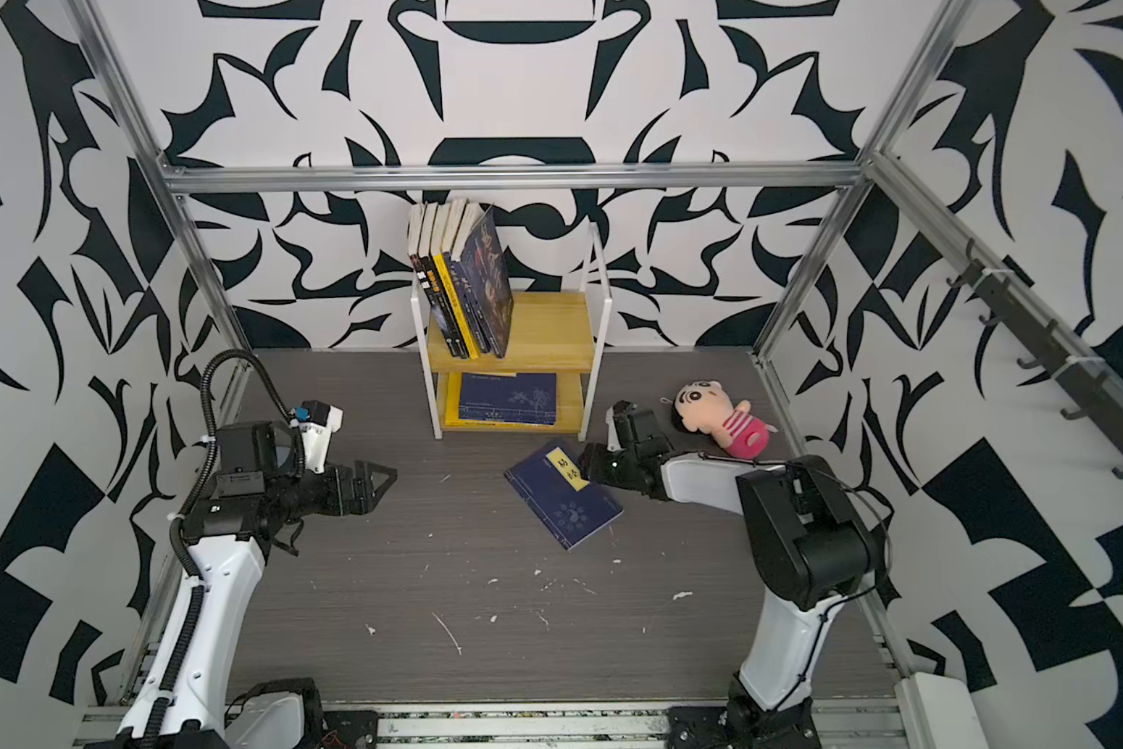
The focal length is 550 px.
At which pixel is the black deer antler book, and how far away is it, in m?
(447, 310), 0.860 m
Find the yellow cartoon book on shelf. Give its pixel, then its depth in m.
(453, 416), 1.063 m
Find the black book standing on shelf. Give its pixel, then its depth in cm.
(419, 262), 80.0 cm
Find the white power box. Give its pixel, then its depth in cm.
(950, 748), 70.4 cm
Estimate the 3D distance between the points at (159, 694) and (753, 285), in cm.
120.1
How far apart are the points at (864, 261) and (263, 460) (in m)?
1.054
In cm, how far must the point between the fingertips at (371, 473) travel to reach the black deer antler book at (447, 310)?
27.7
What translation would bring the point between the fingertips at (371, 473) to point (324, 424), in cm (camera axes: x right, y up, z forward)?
-4.5, 7.4, -7.6
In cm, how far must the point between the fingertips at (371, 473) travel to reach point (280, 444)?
16.6
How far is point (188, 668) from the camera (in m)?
0.433
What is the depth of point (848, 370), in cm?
101.3
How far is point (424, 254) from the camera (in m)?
0.790
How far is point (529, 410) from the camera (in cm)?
104.0
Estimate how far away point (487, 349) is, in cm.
93.0
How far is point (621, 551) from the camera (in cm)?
94.4
